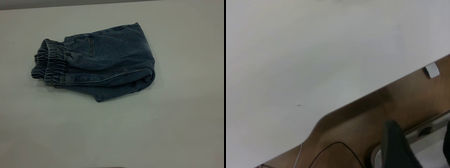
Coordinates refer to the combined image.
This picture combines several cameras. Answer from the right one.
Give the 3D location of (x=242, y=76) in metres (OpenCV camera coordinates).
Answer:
(-0.189, -0.019, 0.416)

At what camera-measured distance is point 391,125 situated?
11.7 centimetres

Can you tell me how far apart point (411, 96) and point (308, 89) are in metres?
0.989

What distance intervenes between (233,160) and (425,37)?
455mm

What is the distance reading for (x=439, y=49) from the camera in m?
0.455

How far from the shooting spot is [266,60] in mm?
421

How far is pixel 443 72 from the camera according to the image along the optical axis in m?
1.301

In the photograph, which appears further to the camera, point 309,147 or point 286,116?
point 309,147

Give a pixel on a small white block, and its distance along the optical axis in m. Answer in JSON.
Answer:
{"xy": [432, 70], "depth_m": 1.262}

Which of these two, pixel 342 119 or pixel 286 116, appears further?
pixel 342 119

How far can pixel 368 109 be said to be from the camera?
4.181 feet

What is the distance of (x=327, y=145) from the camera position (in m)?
1.247

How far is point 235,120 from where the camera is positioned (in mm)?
414

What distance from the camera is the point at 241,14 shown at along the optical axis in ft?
1.417

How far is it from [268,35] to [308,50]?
8.4cm

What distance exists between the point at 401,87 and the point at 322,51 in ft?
3.122

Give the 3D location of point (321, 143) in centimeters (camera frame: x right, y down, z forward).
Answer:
(-10.8, 33.5, 124.4)
